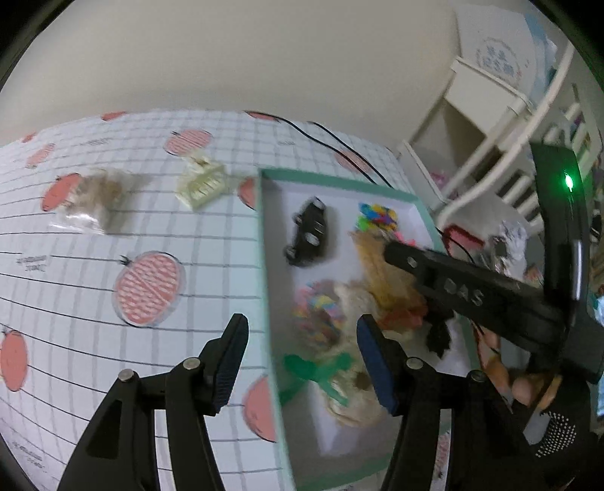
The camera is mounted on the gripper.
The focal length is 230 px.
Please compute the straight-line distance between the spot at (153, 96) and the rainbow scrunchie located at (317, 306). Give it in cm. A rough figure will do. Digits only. 51
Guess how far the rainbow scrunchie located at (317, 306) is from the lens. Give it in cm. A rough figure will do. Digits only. 17
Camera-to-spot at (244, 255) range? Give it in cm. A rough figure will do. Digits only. 21
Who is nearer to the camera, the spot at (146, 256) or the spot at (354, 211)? spot at (146, 256)
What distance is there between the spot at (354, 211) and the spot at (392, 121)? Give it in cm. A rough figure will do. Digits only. 35
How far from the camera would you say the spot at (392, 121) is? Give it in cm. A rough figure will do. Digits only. 44
